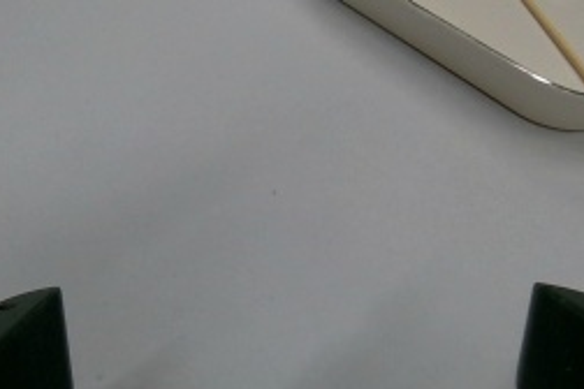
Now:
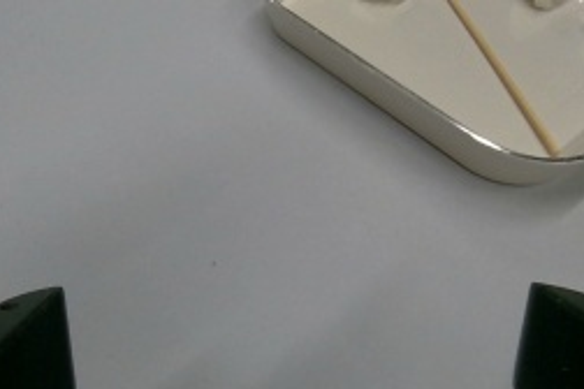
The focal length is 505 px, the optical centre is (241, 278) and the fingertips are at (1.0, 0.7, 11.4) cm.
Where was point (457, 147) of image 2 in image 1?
[512, 91]
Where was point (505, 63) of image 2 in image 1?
[552, 20]
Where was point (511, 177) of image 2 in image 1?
[564, 122]
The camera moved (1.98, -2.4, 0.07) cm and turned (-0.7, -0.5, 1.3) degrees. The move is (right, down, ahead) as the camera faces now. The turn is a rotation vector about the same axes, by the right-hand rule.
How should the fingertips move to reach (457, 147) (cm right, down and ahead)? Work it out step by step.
Same point in image 1: (512, 91)
Lens distortion: small
Corrected for the turn = (512, 91) rotated by (0.7, 0.5, -1.3) degrees = (515, 77)
Shift in y = 77 - 147 = -70 px
Pixels from centre = 77 - 278 = -201 px
Depth = (focal length * move down - pixels from centre * move ahead) / shift = (505 * (-2.4) - (-201) * 0.07) / (-70) = (-1212 - (-14.07)) / (-70) = -1197.93 / (-70) = 17.1 cm
Right of the camera = (x - centre x) * depth / focal length = (457 - 241) * 17.1 / 505 = 7.3 cm
Down from the camera = (y - centre y) * depth / focal length = (147 - 278) * 17.1 / 505 = -4.4 cm
From the fingertips = (right, down, depth) - fingertips = (7.3, -4.4, 17.1) - (1.0, 0.7, 11.4) = (6.3, -5.1, 5.7) cm
Would the fingertips close on that exact spot? no
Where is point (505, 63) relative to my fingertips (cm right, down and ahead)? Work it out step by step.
Same point in image 1: (552, 20)
Lens distortion: small
Corrected for the turn = (552, 20) rotated by (0.7, 0.5, -1.3) degrees = (554, 4)
Shift in y = 4 - 63 = -59 px
Pixels from centre = 4 - 278 = -274 px
Depth = (focal length * move down - pixels from centre * move ahead) / shift = (505 * (-2.4) - (-274) * 0.07) / (-59) = (-1212 - (-19.18)) / (-59) = -1192.82 / (-59) = 20.2 cm
Right of the camera ~ 10.7 cm
Down from the camera ~ -8.7 cm
From the fingertips = (right, down, depth) - fingertips = (10.7, -8.7, 20.2) - (1.0, 0.7, 11.4) = (9.7, -9.4, 8.8) cm
Would the fingertips close on that exact spot? no
